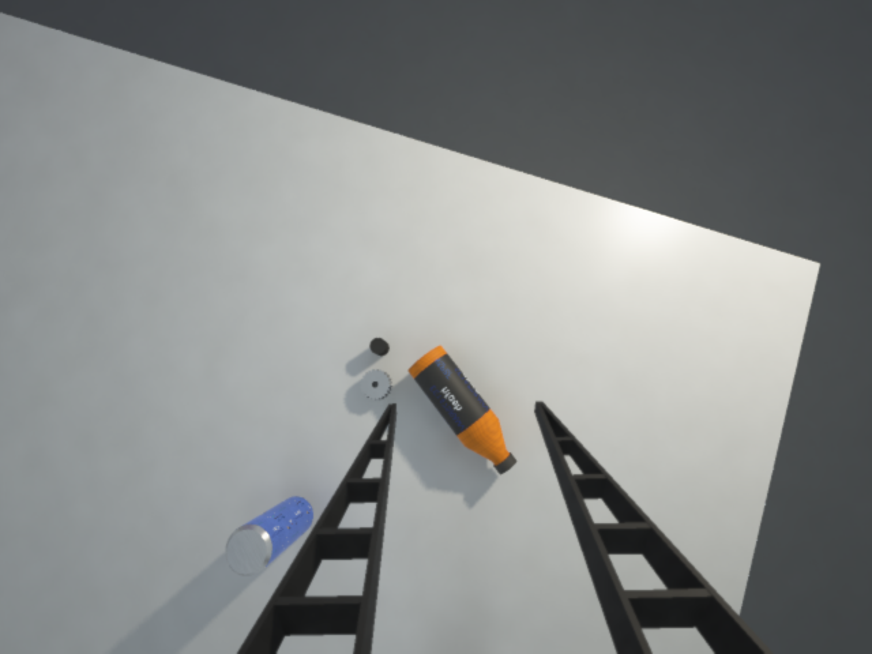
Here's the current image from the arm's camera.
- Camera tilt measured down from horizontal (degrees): 79
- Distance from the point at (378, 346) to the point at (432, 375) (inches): 3.8
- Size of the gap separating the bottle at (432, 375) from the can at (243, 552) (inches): 8.9
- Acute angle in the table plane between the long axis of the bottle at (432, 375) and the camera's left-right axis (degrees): 52
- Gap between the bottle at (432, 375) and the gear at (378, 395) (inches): 1.2
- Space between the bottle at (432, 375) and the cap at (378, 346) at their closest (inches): 1.8
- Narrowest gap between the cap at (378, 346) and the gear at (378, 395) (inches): 0.8
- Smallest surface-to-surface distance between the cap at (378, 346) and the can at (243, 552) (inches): 9.0
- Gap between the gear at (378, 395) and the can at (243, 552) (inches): 6.6
